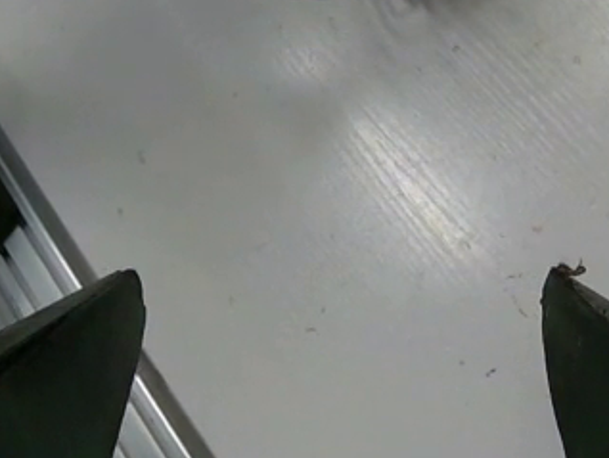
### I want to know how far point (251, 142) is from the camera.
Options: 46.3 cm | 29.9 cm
46.3 cm

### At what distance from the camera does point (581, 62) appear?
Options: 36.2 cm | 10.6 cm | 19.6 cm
36.2 cm

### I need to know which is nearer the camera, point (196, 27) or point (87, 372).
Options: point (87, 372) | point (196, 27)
point (87, 372)

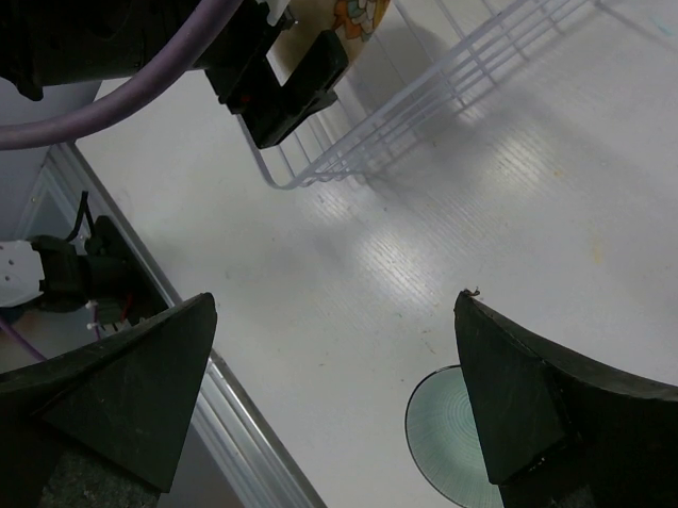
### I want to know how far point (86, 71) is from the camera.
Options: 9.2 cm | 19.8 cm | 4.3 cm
19.8 cm

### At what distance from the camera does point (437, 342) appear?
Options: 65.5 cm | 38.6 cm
38.6 cm

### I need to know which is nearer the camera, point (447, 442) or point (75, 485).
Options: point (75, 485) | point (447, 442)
point (75, 485)

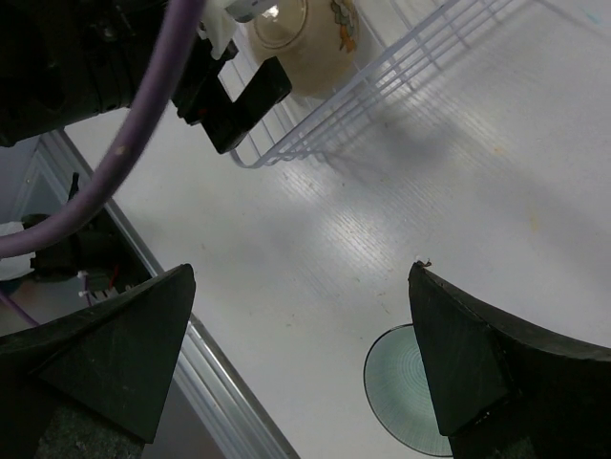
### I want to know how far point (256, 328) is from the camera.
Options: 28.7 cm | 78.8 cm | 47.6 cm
47.6 cm

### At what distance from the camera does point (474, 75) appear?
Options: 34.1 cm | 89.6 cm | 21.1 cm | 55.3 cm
34.1 cm

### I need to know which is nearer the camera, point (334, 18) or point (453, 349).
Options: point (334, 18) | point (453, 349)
point (453, 349)

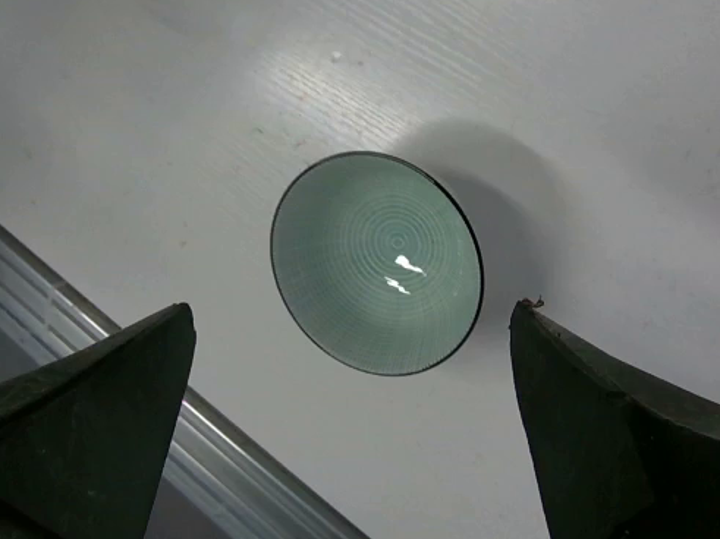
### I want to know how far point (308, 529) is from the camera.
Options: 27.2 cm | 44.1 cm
44.1 cm

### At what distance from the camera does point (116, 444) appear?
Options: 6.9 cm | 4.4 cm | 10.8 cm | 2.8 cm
10.8 cm

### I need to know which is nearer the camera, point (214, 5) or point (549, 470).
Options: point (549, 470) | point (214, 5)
point (549, 470)

